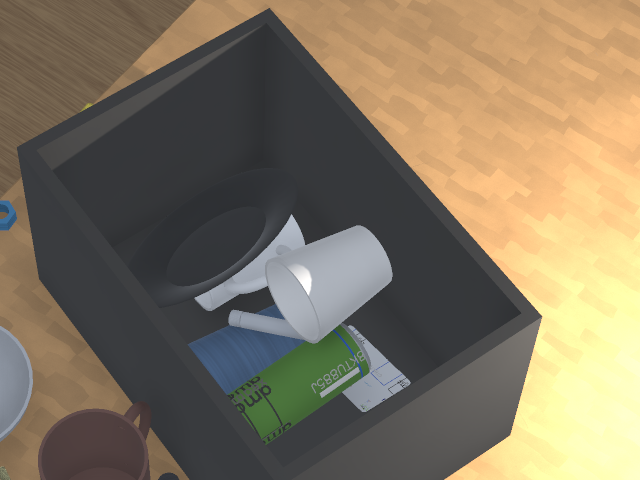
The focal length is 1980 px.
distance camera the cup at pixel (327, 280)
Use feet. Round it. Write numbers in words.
five feet
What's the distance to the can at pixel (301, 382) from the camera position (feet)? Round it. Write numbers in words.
five feet
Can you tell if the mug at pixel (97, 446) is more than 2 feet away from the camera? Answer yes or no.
yes
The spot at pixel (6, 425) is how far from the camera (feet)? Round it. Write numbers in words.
six feet
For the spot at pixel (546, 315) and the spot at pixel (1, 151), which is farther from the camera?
the spot at pixel (1, 151)
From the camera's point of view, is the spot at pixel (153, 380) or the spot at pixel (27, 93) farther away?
the spot at pixel (27, 93)
